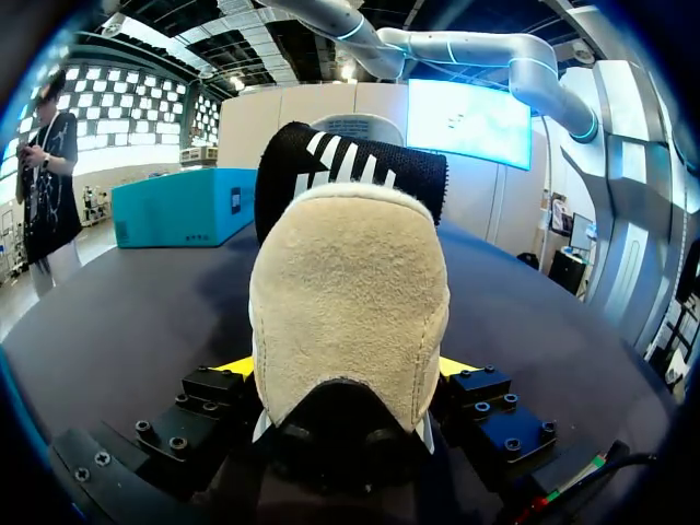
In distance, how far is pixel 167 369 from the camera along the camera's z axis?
0.393 ft

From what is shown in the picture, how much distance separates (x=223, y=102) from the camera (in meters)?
1.87

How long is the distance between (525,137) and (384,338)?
2069mm

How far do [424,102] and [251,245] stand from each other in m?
1.86

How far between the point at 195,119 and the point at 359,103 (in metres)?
5.42

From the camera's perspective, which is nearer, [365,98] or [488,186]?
[365,98]

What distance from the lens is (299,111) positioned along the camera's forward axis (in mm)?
1908

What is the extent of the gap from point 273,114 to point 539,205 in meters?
3.27

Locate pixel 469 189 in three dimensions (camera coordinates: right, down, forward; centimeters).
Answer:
(125.6, -80.6, 205.2)

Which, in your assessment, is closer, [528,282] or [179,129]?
[528,282]

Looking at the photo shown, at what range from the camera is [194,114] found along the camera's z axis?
4100 millimetres

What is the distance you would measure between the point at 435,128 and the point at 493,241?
4.754 ft

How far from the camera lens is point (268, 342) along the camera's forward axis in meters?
0.06

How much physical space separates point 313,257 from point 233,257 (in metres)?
0.32

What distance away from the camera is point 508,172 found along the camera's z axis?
194.5 cm

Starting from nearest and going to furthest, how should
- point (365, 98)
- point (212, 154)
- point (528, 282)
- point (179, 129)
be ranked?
point (528, 282), point (365, 98), point (212, 154), point (179, 129)

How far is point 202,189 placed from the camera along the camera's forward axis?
1.049 ft

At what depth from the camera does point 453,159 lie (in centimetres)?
193.5

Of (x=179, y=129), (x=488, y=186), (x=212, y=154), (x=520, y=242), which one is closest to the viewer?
(x=488, y=186)

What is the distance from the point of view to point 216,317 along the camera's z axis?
0.19 m

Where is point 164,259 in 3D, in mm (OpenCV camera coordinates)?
(-305, -14, 297)

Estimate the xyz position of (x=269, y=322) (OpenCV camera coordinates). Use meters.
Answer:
(-0.022, 0.015, 0.062)

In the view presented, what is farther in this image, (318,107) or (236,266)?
(318,107)
